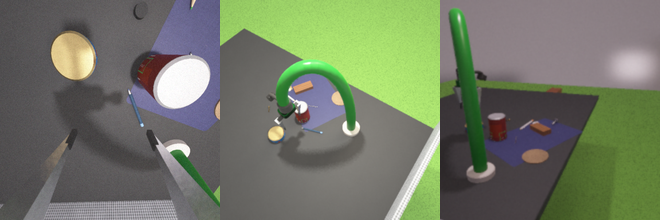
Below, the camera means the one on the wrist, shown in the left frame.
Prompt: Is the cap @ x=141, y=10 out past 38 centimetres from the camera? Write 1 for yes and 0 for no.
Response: 0

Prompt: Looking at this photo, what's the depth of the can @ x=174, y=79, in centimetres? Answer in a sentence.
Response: In camera coordinates, the can @ x=174, y=79 has a depth of 13.9 centimetres.

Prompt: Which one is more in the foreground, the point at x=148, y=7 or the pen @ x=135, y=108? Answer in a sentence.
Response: Between the pen @ x=135, y=108 and the point at x=148, y=7, the nearer to the camera turns out to be the point at x=148, y=7.

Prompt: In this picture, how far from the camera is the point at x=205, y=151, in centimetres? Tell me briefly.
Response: The point at x=205, y=151 sits 35.7 centimetres from the camera.

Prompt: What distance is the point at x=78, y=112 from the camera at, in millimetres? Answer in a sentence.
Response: The distance from the camera to the point at x=78, y=112 is 291 millimetres.

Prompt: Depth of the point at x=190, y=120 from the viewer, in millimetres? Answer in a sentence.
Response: The range from the camera to the point at x=190, y=120 is 299 millimetres.

